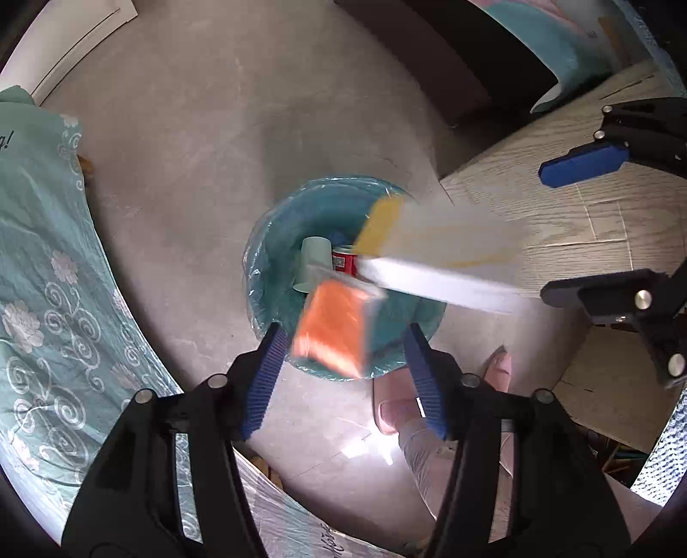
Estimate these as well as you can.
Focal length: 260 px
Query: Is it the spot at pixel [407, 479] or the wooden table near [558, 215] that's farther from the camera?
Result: The spot at pixel [407, 479]
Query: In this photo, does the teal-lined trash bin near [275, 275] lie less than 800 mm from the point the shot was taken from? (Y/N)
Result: Y
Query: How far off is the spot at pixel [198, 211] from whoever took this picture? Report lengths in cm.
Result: 49.9 cm
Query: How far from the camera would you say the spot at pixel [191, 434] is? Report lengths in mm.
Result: 52 mm
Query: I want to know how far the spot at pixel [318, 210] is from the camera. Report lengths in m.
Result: 0.357 m
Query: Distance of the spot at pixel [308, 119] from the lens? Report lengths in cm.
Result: 54.2 cm
